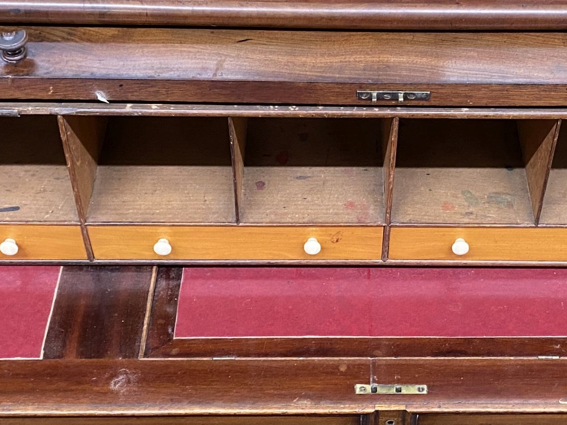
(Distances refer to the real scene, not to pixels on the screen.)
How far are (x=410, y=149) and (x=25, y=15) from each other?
1.59 ft

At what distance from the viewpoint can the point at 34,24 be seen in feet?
3.71

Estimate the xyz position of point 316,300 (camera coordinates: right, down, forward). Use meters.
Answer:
(0.04, 0.11, 1.26)

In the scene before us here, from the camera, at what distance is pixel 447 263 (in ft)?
4.17

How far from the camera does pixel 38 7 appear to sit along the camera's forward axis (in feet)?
3.62

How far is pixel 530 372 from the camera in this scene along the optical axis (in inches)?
45.9

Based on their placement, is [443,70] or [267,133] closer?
[443,70]

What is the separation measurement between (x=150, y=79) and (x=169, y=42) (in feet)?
0.16

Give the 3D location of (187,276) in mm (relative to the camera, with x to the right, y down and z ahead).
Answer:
(-119, 82, 1298)

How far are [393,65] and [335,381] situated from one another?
1.18 ft

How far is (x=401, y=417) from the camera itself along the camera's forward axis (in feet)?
3.82

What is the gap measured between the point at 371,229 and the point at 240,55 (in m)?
0.26

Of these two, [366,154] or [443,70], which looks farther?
[366,154]

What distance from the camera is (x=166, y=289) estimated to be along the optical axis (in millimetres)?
1285

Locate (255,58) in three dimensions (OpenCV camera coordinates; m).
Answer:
(-0.03, -0.16, 1.11)

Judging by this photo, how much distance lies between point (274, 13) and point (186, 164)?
27 centimetres

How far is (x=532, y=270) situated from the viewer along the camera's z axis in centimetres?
128

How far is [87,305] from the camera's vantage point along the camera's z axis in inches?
50.1

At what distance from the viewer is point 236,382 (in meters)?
1.18

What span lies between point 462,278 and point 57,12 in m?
0.56

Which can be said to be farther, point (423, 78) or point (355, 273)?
point (355, 273)
